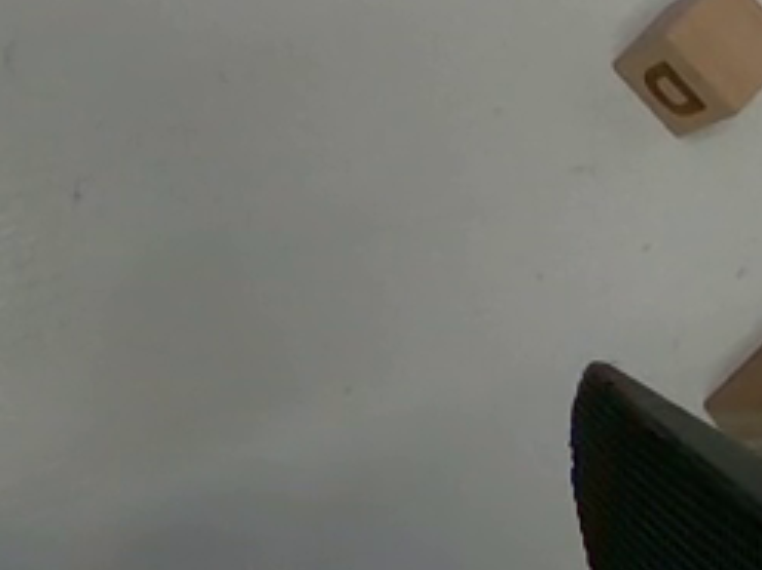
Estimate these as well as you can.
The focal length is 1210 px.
**Question:** What's the minimum gripper opening that fits around the tan cube at <711, 53>?
A. 0.039 metres B. 0.009 metres C. 0.019 metres
**Answer:** A.

**Question:** what depth is the tan cube at <711, 53> at
A. 0.327 metres B. 0.150 metres
**Answer:** A.

